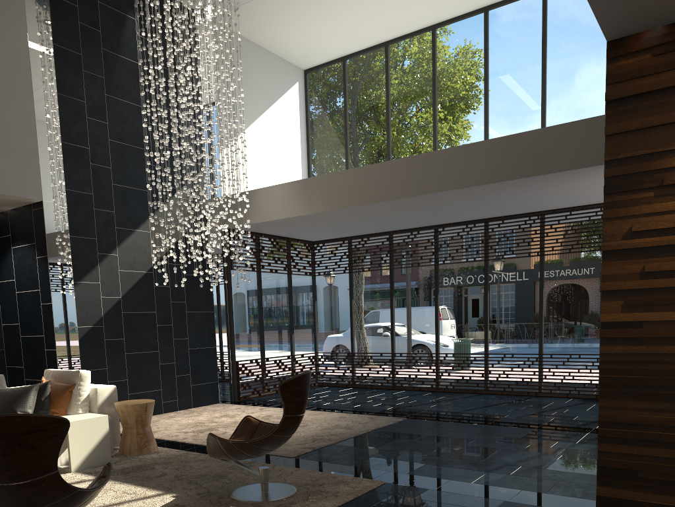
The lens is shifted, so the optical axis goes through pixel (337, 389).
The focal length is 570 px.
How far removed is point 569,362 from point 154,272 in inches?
246

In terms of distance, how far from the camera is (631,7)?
9.48 feet

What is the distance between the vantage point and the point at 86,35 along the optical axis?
7.10 metres

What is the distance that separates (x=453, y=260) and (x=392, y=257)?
1.18 meters

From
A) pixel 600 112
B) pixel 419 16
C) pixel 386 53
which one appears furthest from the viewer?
pixel 386 53

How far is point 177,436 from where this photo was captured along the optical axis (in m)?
6.55

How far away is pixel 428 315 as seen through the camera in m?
9.80

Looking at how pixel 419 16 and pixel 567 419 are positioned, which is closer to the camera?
pixel 567 419

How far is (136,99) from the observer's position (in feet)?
25.3

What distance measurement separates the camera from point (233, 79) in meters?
9.17

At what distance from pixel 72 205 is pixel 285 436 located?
4.92 meters

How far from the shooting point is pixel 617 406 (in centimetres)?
345

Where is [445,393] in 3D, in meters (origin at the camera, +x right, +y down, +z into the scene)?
(1.82, 0.06, 9.56)

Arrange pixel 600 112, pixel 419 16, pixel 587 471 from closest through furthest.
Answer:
1. pixel 587 471
2. pixel 600 112
3. pixel 419 16

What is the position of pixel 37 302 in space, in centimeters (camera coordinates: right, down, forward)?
(-374, -109, 708)

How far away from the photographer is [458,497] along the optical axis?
13.3ft

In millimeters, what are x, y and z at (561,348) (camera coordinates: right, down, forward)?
(3404, -636, 8619)

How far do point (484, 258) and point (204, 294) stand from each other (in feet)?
14.7

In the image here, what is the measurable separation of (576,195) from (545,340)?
220 cm

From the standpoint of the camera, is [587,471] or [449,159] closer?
[587,471]

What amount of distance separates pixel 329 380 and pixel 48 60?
6.57 meters

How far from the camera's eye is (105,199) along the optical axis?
7.40m

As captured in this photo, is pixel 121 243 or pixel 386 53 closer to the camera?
pixel 121 243
